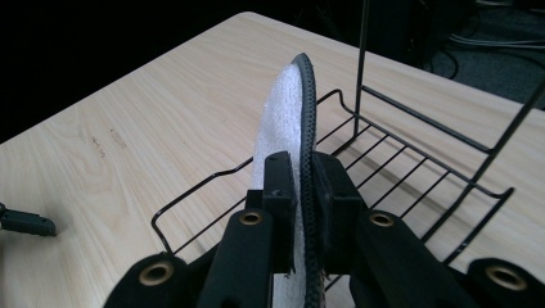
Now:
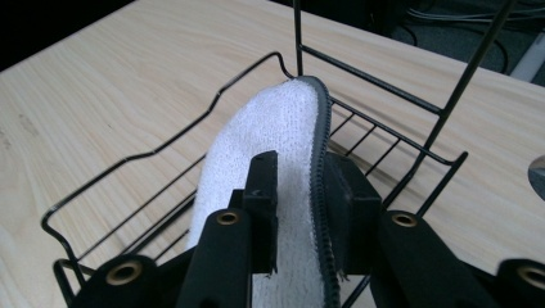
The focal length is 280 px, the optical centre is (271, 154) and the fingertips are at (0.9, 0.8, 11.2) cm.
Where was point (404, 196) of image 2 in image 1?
[452, 224]
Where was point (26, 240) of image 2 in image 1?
[121, 234]
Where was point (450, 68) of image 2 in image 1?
[499, 107]
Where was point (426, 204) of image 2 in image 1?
[473, 232]
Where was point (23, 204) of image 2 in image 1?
[117, 204]
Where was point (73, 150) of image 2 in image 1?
[155, 162]
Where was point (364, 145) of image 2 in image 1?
[415, 175]
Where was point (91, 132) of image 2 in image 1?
[169, 147]
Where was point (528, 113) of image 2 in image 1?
out of view
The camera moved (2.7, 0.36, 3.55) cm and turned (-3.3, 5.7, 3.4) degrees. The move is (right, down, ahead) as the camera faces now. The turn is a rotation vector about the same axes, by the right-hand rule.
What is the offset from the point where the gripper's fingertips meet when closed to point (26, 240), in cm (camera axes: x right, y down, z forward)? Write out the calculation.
Match in image 1: (121, 234)
Lens distortion: small
Without the rotation = (121, 234) rotated by (3.3, -5.7, -3.4) degrees = (91, 231)
Disparity in x = 91 - 26 = 65 px
Pixels from centre = 91 - 271 = -180 px
Depth = (focal length · move right - pixels from centre · move ahead) / disparity = (280 · 2.7 - (-180) · 3.55) / 65 = (756 - (-639)) / 65 = 1395 / 65 = 21.5 cm
Right of the camera ≈ -19.0 cm
Down from the camera ≈ 6.7 cm
Offset = (right, down, depth) - fingertips = (-19.0, 6.7, 21.5) - (0.9, 0.8, 11.2) = (-19.9, 5.9, 10.3) cm
Is that point where the fingertips would close? no
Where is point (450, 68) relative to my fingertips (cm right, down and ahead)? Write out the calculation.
Match in image 1: (499, 107)
Lens distortion: small
Without the rotation = (499, 107) rotated by (3.3, -5.7, -3.4) degrees = (455, 82)
Disparity in y = 82 - 68 = 14 px
Pixels from centre = 82 - 154 = -72 px
Depth = (focal length · move down - pixels from centre · move ahead) / disparity = (280 · 0.36 - (-72) · 3.55) / 14 = (100.8 - (-255.6)) / 14 = 356.4 / 14 = 25.5 cm
Right of the camera ≈ 16.5 cm
Down from the camera ≈ -8.0 cm
Offset = (right, down, depth) - fingertips = (16.5, -8.0, 25.5) - (0.9, 0.8, 11.2) = (15.6, -8.8, 14.3) cm
Is that point where the fingertips would close? no
